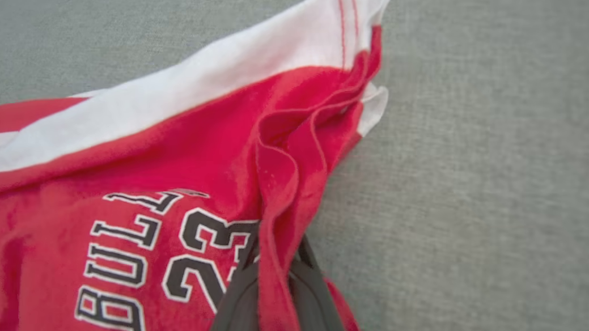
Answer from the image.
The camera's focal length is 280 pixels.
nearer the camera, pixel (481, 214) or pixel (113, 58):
Pixel (481, 214)
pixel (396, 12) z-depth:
7.1 inches
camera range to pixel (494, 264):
4.4 inches
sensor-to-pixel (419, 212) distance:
4.8 inches
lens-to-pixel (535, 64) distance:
6.1 inches
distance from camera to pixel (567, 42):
6.3 inches
